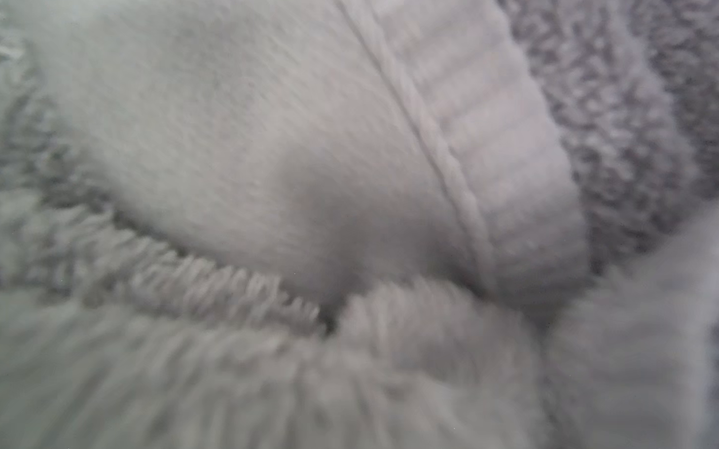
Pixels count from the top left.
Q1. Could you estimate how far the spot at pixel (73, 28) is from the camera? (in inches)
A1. 2.8 in

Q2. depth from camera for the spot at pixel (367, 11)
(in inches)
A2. 2.4 in

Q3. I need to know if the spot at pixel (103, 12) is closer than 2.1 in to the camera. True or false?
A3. false

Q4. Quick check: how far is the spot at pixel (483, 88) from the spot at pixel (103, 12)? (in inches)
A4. 3.2 in

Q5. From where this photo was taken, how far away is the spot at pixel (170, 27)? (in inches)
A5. 2.7 in

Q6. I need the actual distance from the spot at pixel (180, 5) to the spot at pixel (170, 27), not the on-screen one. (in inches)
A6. 0.2 in

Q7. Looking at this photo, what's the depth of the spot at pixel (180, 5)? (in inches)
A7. 2.6 in

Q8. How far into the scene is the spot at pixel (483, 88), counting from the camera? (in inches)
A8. 2.6 in

